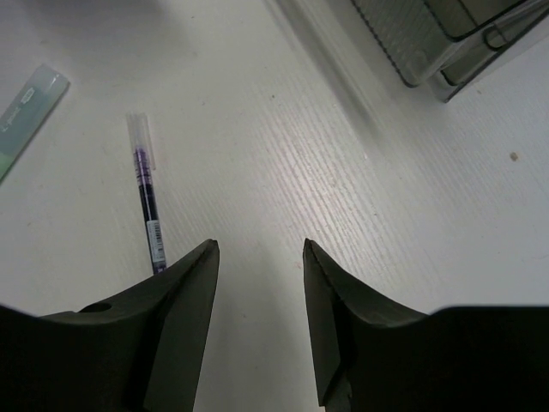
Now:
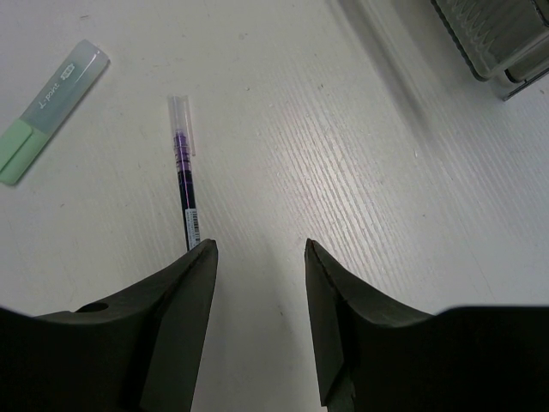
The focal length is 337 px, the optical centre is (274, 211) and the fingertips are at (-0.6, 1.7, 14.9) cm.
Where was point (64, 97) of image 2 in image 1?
[26, 120]
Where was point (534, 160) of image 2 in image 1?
[476, 157]
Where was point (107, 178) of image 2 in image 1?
[72, 195]
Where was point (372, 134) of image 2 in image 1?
[323, 140]
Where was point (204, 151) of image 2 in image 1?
[164, 164]
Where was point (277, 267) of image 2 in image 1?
[239, 271]
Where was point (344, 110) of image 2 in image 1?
[295, 118]
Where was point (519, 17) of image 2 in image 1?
[429, 31]
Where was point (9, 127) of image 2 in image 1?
out of view
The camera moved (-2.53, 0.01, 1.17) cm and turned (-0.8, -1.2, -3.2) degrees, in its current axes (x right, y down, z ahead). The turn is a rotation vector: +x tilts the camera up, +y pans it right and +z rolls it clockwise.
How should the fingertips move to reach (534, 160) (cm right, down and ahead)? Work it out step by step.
In image 1: (476, 157)
Lens distortion: small
Without the rotation = (476, 157) rotated by (0.8, 1.2, 3.2) degrees = (489, 163)
Shift in x = 489 − 534 = -45 px
Pixels from centre = 489 − 274 = 215 px
Depth = (focal length × move right − pixels from centre × move ahead) ÷ shift = (337 × (-2.53) − 215 × 1.17) ÷ (-45) = (-852.61 − 251.55) ÷ (-45) = -1104.16 ÷ (-45) = 24.5 cm
Right of the camera ≈ 19.2 cm
Down from the camera ≈ -3.7 cm
From the fingertips = (right, down, depth) − fingertips = (19.2, -3.7, 24.5) − (-0.6, 1.7, 14.9) = (19.8, -5.4, 9.6) cm
Would the fingertips close on that exact spot? no
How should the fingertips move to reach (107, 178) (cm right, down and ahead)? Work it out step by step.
In image 1: (72, 195)
Lens distortion: small, but the point shifts too little to triangulate reliably
Depth by eye ≈ 24.2 cm
Right of the camera = (x − centre x) × depth ÷ focal length = (107 − 274) × 24.2 ÷ 337 = -12.0 cm
Down from the camera = (y − centre y) × depth ÷ focal length = (178 − 211) × 24.2 ÷ 337 = -2.4 cm
From the fingertips = (right, down, depth) − fingertips = (-12.0, -2.4, 24.2) − (-0.6, 1.7, 14.9) = (-11.4, -4.1, 9.3) cm
Would the fingertips close on that exact spot? no
